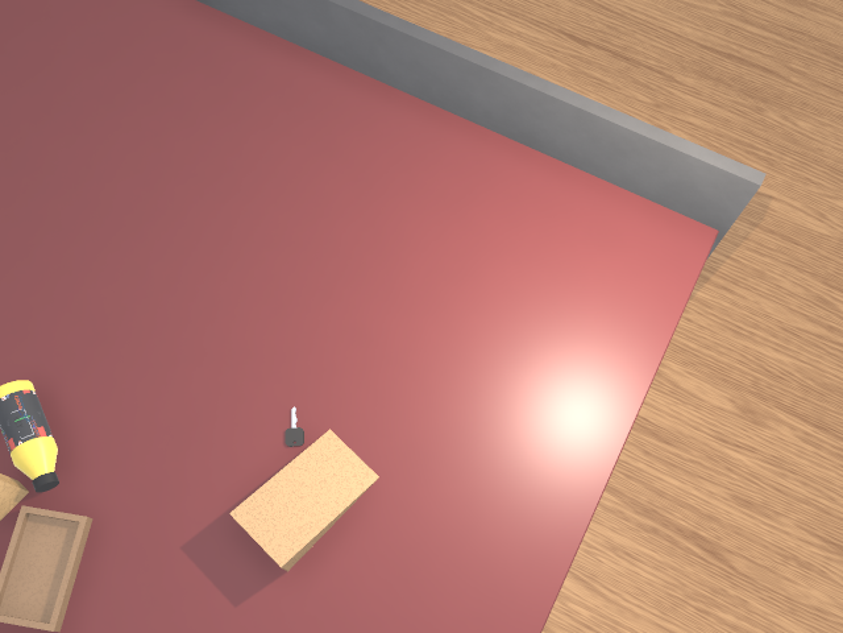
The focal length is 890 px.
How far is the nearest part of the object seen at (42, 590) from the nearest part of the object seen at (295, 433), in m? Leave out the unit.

0.264

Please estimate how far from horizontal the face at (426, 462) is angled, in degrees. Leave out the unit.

0

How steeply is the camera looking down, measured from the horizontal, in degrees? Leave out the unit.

69

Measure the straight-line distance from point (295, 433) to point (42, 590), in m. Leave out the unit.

0.367

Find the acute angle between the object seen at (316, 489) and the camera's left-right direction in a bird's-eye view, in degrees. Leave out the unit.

46

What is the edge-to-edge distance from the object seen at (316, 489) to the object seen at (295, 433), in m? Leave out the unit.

0.011

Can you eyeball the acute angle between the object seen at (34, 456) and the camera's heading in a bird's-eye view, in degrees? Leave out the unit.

28

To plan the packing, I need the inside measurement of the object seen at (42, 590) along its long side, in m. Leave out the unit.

0.124

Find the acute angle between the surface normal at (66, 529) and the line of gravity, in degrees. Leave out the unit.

0

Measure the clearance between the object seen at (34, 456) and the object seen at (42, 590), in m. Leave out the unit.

0.019

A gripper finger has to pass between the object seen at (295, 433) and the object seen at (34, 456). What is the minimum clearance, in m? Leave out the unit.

0.292

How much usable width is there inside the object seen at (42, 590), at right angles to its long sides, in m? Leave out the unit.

0.071

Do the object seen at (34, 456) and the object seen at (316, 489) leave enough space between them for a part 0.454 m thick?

no

